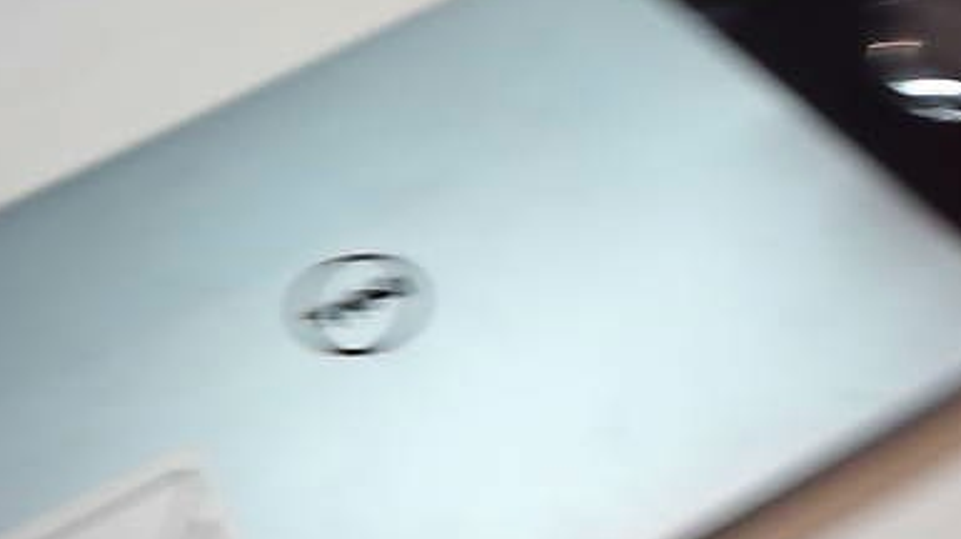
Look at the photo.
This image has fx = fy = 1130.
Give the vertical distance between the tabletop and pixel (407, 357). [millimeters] Around 18 millimeters.
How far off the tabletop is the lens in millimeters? Around 301 millimeters.
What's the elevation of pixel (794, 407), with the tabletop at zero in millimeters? Around 17 millimeters.
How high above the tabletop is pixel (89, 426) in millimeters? Around 18 millimeters.
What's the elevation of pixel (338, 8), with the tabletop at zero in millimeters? Around 0 millimeters.
